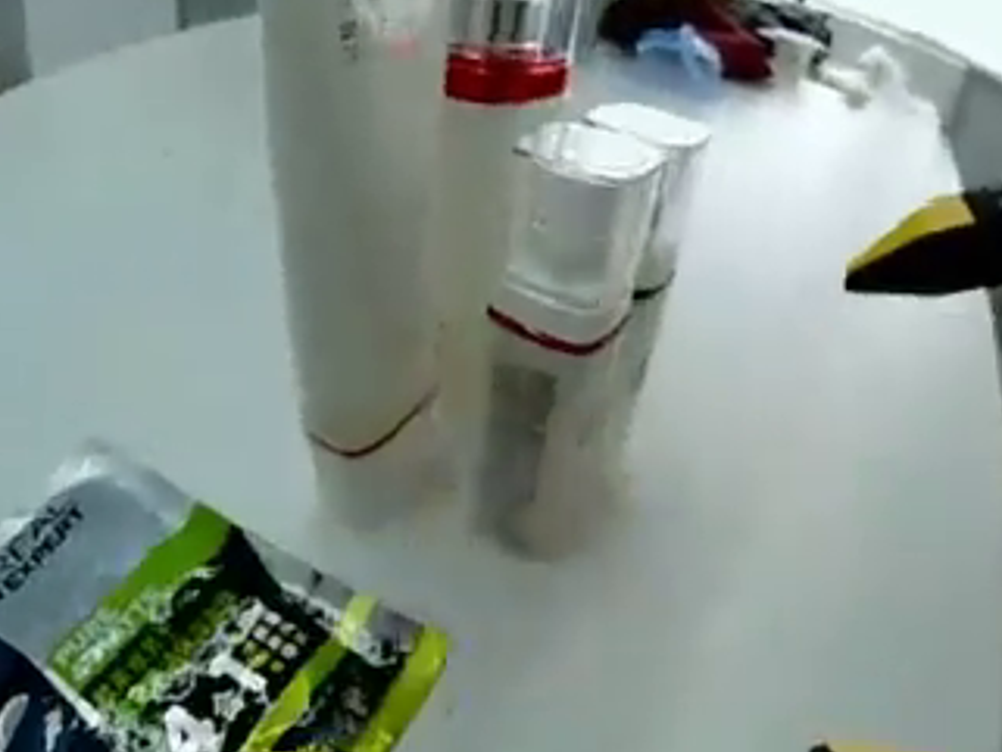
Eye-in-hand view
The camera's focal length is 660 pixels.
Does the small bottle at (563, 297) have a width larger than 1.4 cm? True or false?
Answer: true
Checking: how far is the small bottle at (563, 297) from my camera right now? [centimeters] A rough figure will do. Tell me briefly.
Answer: Estimated at 13 cm.
